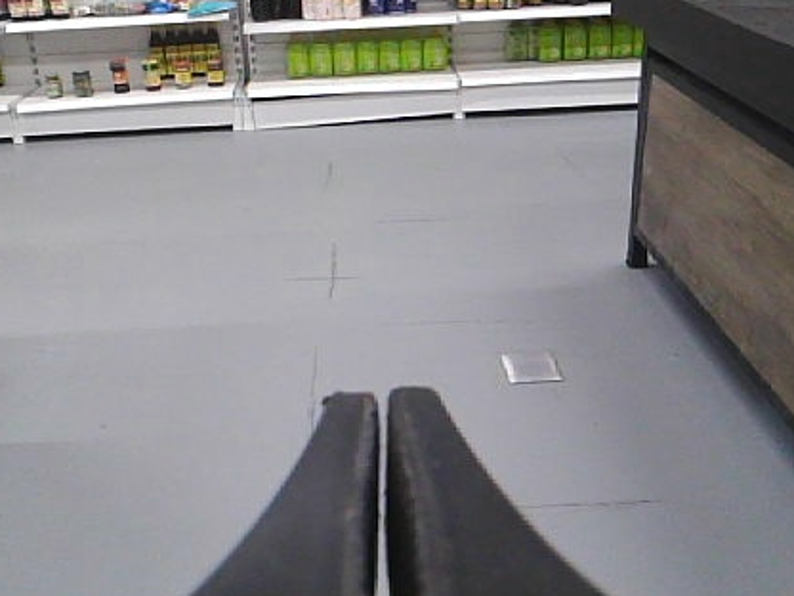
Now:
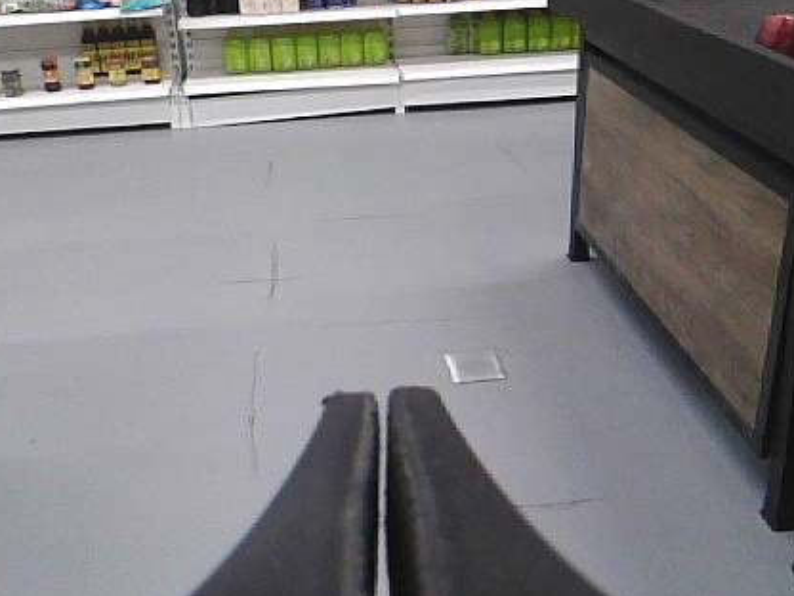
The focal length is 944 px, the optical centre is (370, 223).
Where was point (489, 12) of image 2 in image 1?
[550, 19]
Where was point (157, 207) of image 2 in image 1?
[220, 206]
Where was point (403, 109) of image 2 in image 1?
[462, 115]
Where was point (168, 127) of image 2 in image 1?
[231, 128]
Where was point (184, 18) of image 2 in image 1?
[248, 22]
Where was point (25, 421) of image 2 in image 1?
[95, 406]
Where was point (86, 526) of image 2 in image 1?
[154, 507]
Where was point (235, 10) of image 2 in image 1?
[298, 15]
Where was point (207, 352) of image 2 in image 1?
[268, 346]
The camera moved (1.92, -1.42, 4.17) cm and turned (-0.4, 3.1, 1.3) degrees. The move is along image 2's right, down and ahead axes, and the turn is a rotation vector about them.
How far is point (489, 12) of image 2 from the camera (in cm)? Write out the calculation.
Same point in image 1: (550, 19)
Lens distortion: small
Corrected for the turn = (550, 19) rotated by (0.4, -3.1, -1.3) degrees = (493, 10)
Shift in x = 493 - 489 = 4 px, too small to triangulate
Depth by eye ≈ 410.3 cm
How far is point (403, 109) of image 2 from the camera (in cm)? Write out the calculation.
Same point in image 1: (462, 115)
Lens distortion: small
Corrected for the turn = (462, 115) rotated by (0.4, -3.1, -1.3) degrees = (408, 107)
Shift in x = 408 - 403 = 5 px, too small to triangulate
Depth by eye ≈ 397.7 cm
